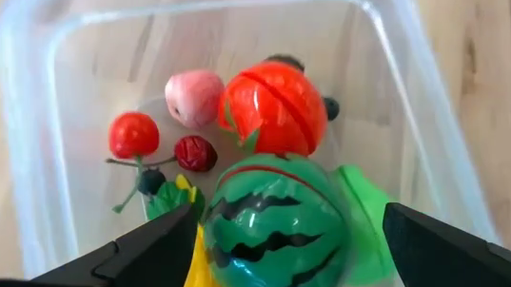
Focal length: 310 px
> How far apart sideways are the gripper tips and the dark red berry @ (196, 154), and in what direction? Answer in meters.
left 0.050 m
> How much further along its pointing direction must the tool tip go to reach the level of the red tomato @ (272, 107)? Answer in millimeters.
49 mm
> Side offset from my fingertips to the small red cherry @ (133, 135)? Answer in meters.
left 0.078 m
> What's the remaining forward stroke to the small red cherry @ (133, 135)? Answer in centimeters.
5.3 cm
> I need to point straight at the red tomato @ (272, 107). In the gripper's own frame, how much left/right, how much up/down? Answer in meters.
left 0.009 m / up 0.031 m
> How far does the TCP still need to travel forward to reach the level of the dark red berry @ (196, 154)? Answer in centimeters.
6.2 cm
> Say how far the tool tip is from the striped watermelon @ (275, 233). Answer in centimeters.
1.0 cm
